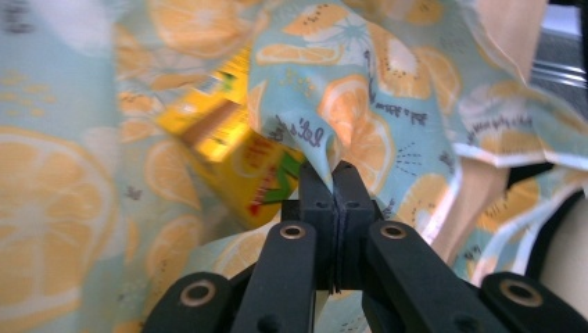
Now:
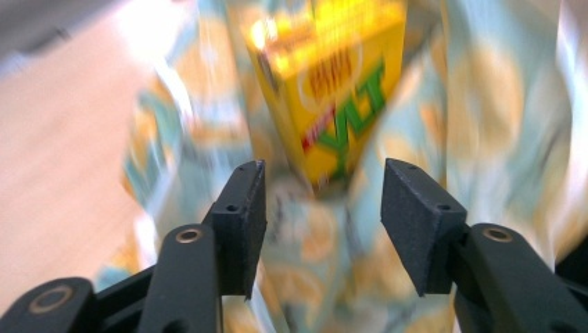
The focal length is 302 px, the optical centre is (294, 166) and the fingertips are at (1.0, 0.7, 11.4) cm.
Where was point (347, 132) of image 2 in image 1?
[288, 183]
